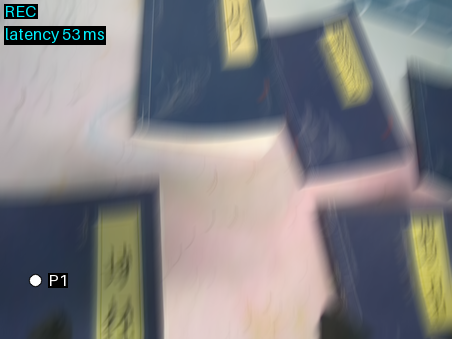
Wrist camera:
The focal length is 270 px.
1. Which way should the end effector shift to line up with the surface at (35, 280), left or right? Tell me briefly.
Confirmed: left.
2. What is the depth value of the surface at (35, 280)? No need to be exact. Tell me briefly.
163 millimeters or so.
